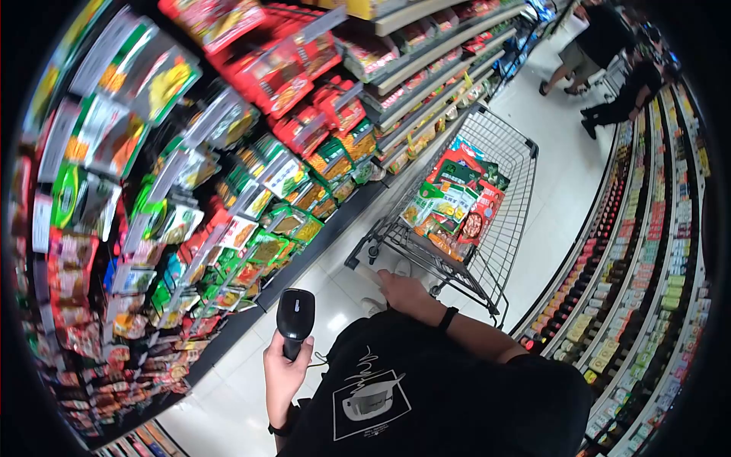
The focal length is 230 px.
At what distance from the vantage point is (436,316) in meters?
0.502

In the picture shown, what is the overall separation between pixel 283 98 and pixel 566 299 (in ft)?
6.446

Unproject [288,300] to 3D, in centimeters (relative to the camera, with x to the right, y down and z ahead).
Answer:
(-13.1, 12.3, 37.7)

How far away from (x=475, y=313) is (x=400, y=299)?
1.189 meters

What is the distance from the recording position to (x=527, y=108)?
5.216ft

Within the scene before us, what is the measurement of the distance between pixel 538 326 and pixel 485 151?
1.282 meters

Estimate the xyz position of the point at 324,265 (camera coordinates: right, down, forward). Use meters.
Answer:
(-0.275, 0.247, 1.590)

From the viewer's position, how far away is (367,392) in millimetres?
270

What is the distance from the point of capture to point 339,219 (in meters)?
1.516

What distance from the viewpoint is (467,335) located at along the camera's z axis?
444 mm

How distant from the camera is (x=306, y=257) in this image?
58.61 inches

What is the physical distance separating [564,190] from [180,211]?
2.447m

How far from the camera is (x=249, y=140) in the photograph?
746 millimetres

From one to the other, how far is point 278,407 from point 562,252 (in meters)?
2.132

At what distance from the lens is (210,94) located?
304mm

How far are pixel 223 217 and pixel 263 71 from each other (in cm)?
39.9

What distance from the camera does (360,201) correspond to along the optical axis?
149.3cm

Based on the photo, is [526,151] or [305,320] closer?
[305,320]

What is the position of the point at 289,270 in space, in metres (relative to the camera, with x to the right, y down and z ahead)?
(-0.503, 0.273, 1.495)
